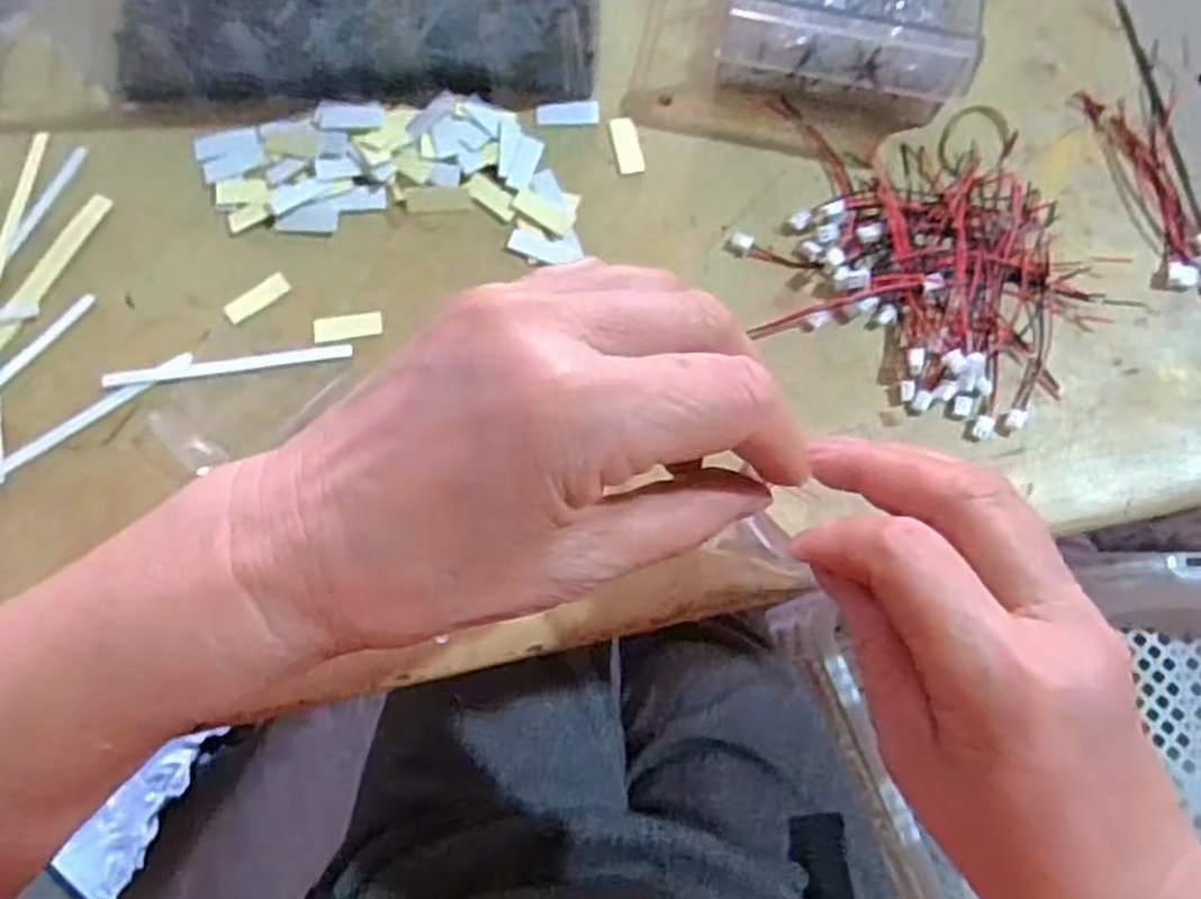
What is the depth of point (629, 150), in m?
0.37
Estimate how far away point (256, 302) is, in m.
0.35
